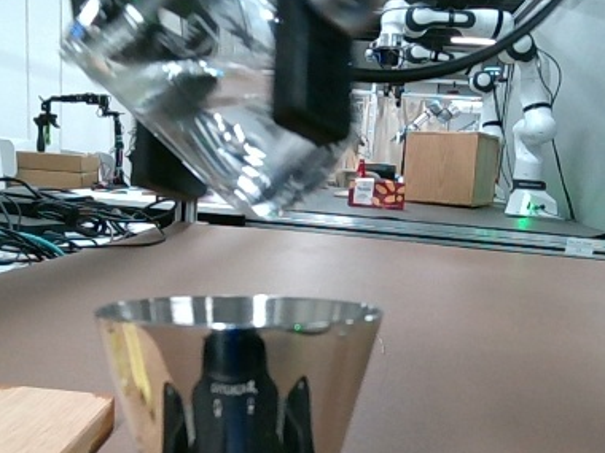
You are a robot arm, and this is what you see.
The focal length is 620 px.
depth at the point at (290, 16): 217 mm
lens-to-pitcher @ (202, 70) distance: 240 mm
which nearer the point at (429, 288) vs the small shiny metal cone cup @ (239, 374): the small shiny metal cone cup @ (239, 374)
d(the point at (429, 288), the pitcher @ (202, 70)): 636 mm
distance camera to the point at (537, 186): 2502 mm
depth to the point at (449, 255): 1177 mm
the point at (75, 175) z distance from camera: 2408 mm
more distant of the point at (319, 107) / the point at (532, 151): the point at (532, 151)
